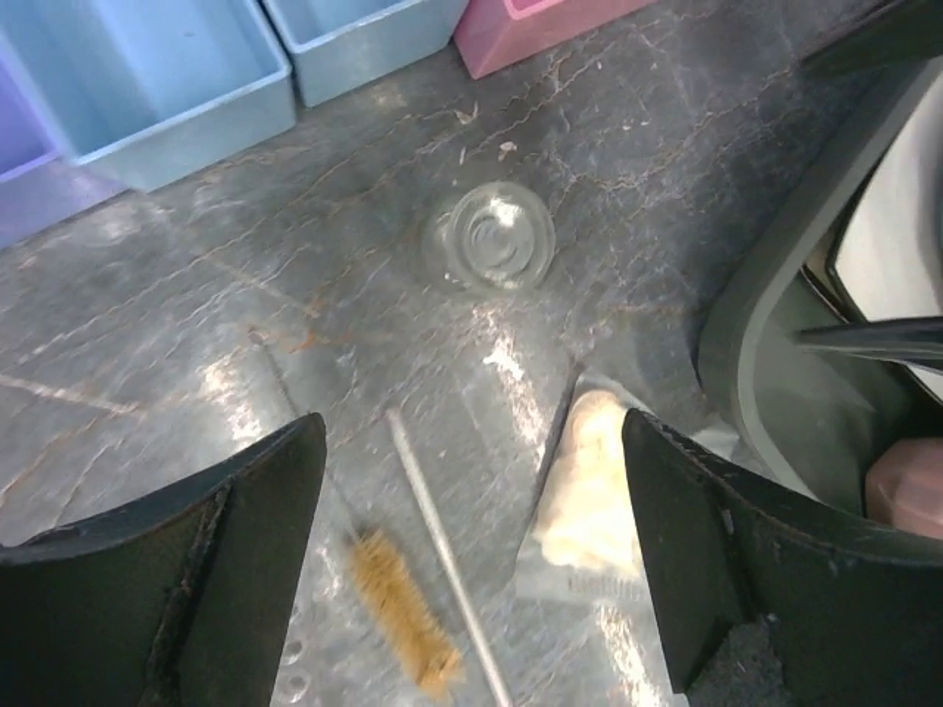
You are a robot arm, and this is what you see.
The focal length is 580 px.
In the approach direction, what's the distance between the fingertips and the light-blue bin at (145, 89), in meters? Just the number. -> 0.156
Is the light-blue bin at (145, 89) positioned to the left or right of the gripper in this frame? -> left
